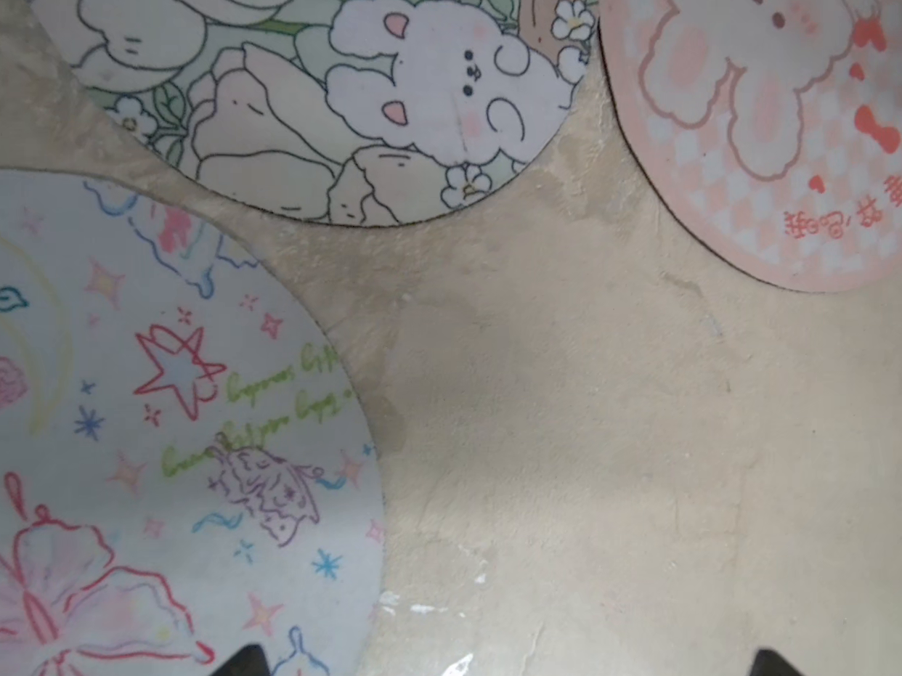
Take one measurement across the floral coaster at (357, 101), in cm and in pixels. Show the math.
Real size ≈ 13.9 cm
Edges: (96, 100), (571, 100)
Apparent size = 571 - 96 = 475 px
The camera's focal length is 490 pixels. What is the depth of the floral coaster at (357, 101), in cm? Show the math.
Depth = focal length * real size / apparent size = 490 * 13.9 / 475 = 14.3 cm
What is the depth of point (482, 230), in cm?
16.0
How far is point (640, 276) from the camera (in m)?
0.17
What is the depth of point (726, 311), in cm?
18.4
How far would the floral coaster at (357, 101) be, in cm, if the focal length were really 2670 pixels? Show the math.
Depth = focal length * real size / apparent size = 2670 * 13.9 / 475 = 78.1 cm
